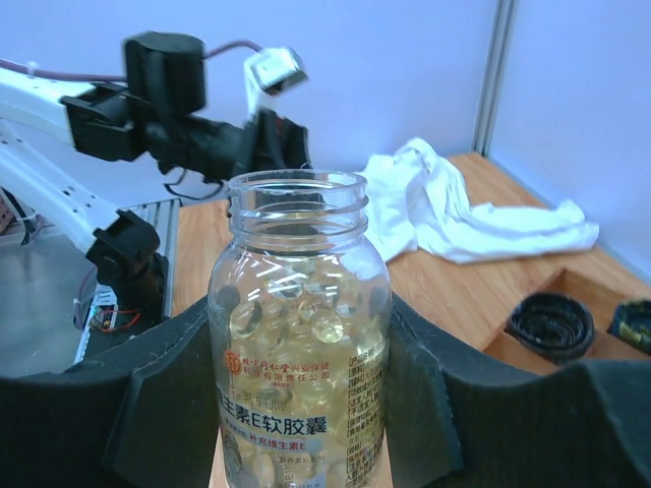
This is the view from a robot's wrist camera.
Question: For pixel (622, 73) and pixel (43, 90), which is farther from the camera?
Answer: pixel (622, 73)

Question: Distance, pixel (650, 132) to pixel (43, 90)? (in cm) Digits only.
Answer: 77.9

Question: Could you tell me how far apart pixel (113, 104) and pixel (333, 89) really are? (in cm) Digits only.
Answer: 51.1

Question: Can you tell how much farther the camera is from pixel (333, 89) than from pixel (650, 132)? (in cm) Digits only.
Answer: 24.6

Question: Is pixel (335, 408) in excess of 15 cm from the lens? Yes or no?
Answer: no

Question: I want to know how far pixel (113, 104) is from the camera. (in cm) Digits only.
Answer: 39.5

Question: how far apart pixel (302, 247) and pixel (335, 408)
(in cm) Digits only.
Answer: 4.0

Question: I'd like the distance from the camera to pixel (302, 247). (in cm) Digits only.
Answer: 9.2

